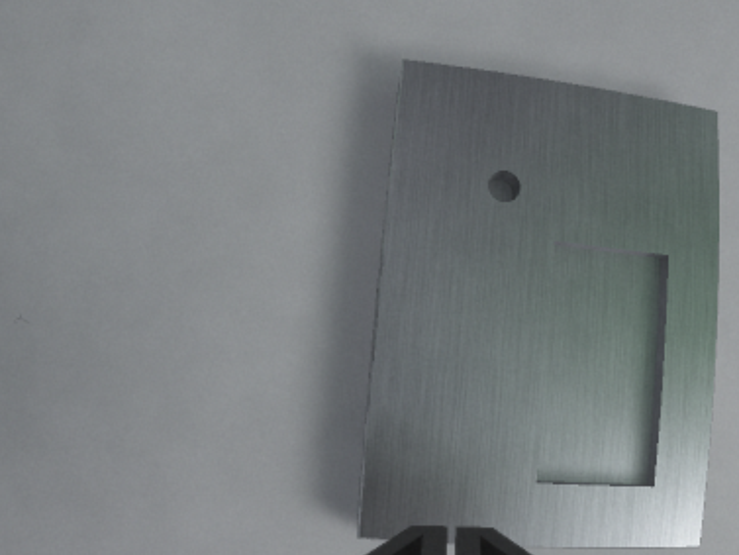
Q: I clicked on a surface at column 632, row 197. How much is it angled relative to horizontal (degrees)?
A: 0 deg
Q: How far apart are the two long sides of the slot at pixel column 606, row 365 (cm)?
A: 3 centimetres
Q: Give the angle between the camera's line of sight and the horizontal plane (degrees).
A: 82 deg
